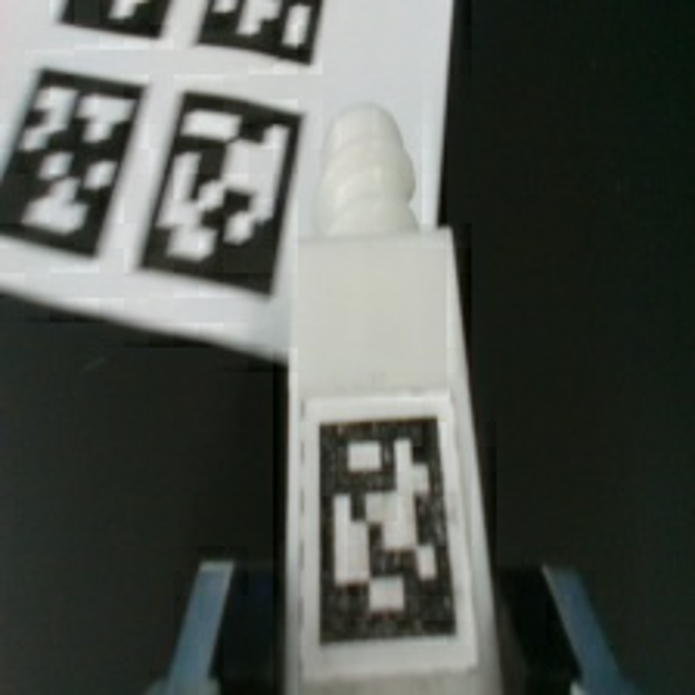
What distance is pixel column 107, row 618 from the camera at? [m] Just the number. 0.132
What's the camera depth reading for pixel column 442, row 262? [m] Just the number. 0.086
How far from the camera would you say pixel column 184, row 597 is? [m] Just the number. 0.133
